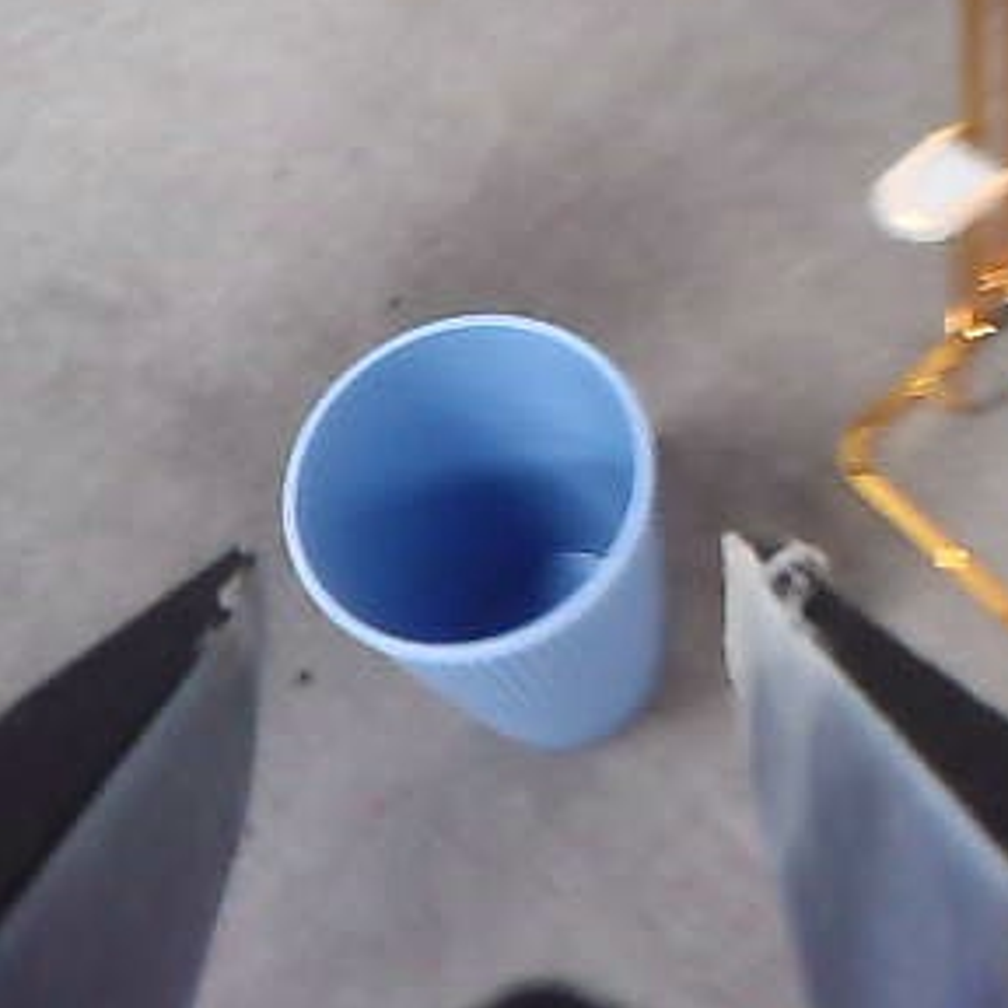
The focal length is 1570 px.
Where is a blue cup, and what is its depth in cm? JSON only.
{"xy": [470, 477], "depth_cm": 41.4}
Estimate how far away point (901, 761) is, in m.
0.096
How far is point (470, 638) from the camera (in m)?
0.438
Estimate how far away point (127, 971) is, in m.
0.096
